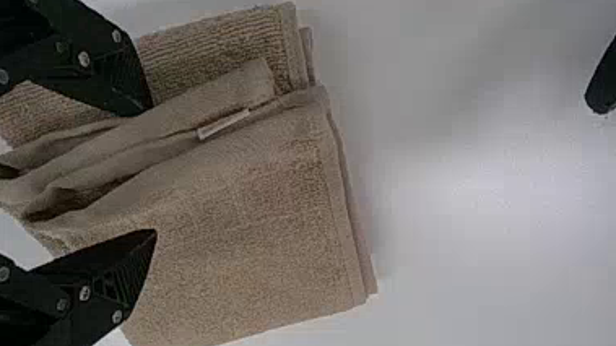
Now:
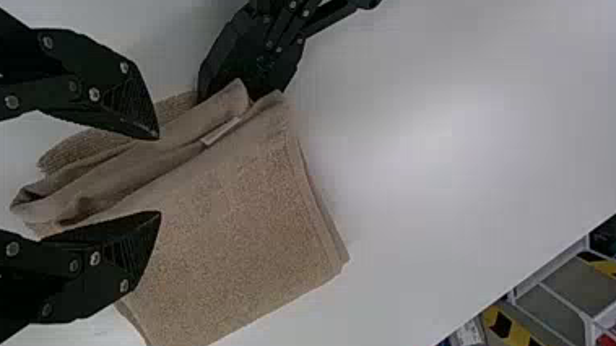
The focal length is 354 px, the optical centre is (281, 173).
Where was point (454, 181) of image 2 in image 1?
[538, 229]
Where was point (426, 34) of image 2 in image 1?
[562, 11]
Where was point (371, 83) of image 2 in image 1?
[457, 66]
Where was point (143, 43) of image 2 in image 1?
out of view
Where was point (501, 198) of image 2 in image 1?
[600, 271]
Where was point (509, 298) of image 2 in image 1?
out of view
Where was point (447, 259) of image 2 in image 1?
[498, 324]
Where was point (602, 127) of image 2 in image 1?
out of view
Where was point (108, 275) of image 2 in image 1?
on the gripper
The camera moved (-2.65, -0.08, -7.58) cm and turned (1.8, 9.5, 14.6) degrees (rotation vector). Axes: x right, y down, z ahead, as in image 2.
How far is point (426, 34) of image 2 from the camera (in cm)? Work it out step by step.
In image 1: (562, 11)
Lens distortion: small
With the camera's turn undone = (562, 11) rotated by (-1.8, -9.5, -14.6) degrees = (433, -12)
Parallax in y = -12 - 34 = -46 px
Pixels from centre = -12 - 173 = -185 px
Depth = (focal length · move down - pixels from centre · move ahead) / parallax = (354 · (-0.08) - (-185) · (-7.58)) / (-46) = (-28.32 - 1402.3) / (-46) = -1430.62 / (-46) = 31.1 cm
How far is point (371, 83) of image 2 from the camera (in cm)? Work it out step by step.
In image 1: (457, 66)
Lens distortion: small
With the camera's turn undone = (457, 66) rotated by (-1.8, -9.5, -14.6) degrees = (360, 53)
Parallax in y = 53 - 83 = -30 px
Pixels from centre = 53 - 173 = -120 px
Depth = (focal length · move down - pixels from centre · move ahead) / parallax = (354 · (-0.08) - (-120) · (-7.58)) / (-30) = (-28.32 - 909.6) / (-30) = -937.92 / (-30) = 31.3 cm
